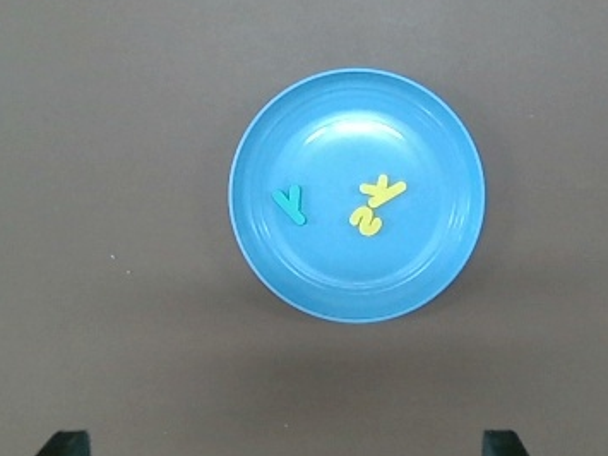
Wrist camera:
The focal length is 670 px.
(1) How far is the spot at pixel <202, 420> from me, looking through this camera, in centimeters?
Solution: 57.4 centimeters
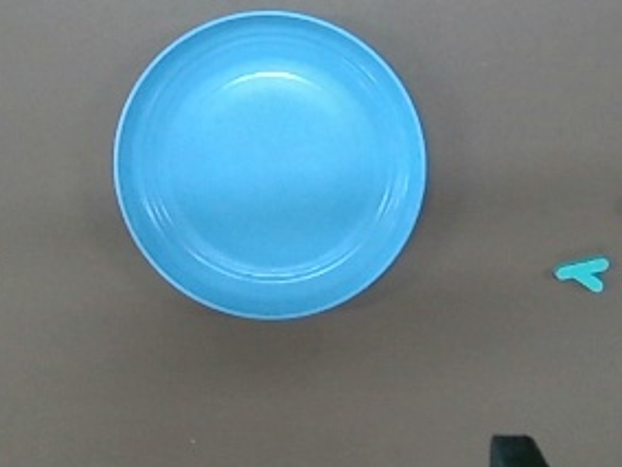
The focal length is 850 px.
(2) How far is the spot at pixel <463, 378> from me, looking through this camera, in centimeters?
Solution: 59.5 centimeters
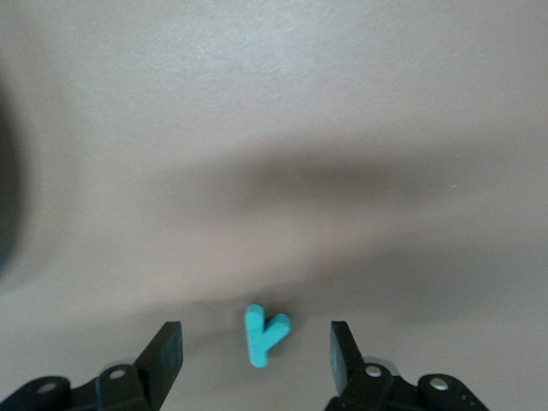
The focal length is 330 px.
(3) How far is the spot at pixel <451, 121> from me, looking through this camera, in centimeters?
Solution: 14.3 centimeters
